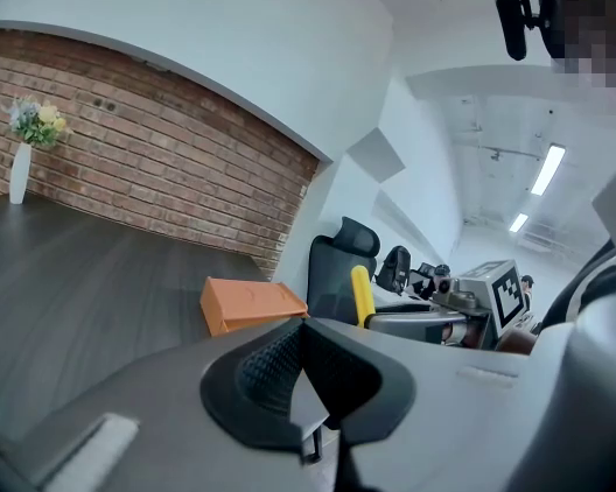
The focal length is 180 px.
> Estimate depth: pixel (x=260, y=290). (Unit: inches) Digits only.
18.5
> how far pixel (x=410, y=232) from pixel (x=333, y=306)
(Unit: inches) Digits only.
68.2
> I need to know which is nearer the camera, pixel (x=333, y=306) or pixel (x=182, y=310).
pixel (x=182, y=310)
> Relative to the camera, is pixel (x=208, y=294) nearer than pixel (x=278, y=275)? Yes or no?
Yes.
> i need the depth for pixel (x=344, y=202)
(Unit: inches) Digits only.
38.2
> How far off is pixel (x=410, y=232) from whoever took this picture in inches? Digits only.
82.7
